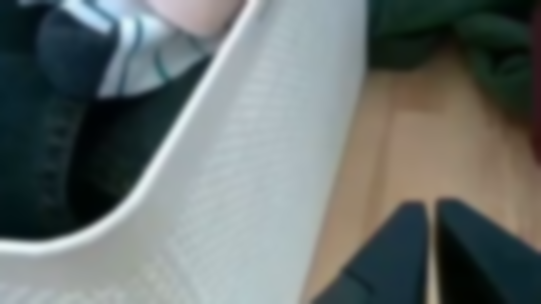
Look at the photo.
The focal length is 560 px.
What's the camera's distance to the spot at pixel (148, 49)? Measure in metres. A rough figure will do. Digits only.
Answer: 0.26
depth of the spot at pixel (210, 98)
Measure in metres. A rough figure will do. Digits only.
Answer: 0.19
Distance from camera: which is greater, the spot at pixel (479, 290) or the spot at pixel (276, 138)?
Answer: spot at pixel (276, 138)
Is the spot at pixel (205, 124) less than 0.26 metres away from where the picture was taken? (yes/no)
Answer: Yes
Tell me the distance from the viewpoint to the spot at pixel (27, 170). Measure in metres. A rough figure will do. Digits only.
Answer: 0.25
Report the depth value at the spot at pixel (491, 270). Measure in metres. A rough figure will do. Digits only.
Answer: 0.07
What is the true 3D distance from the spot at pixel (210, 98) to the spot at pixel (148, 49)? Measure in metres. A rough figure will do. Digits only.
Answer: 0.08
